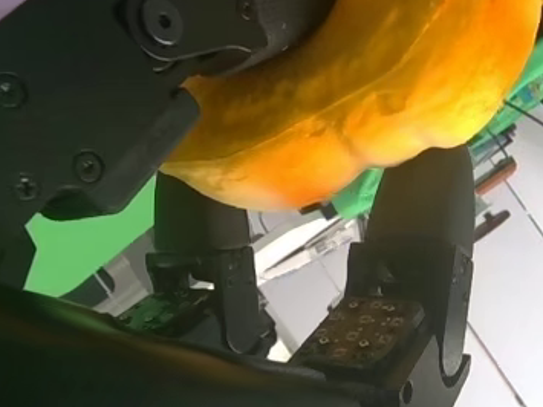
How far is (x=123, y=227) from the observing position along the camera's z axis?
51.0 centimetres

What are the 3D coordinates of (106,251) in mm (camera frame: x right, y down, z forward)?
(-143, 43, 546)

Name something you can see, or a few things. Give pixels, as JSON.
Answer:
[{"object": "bread", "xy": [367, 45]}]

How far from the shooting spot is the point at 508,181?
1782 millimetres

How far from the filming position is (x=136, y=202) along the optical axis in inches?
18.86

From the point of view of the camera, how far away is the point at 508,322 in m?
1.774

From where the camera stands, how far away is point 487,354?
180.9 cm

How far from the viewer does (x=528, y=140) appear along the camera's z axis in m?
1.732

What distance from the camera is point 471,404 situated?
6.087 ft

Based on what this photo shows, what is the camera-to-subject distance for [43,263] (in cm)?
47.0
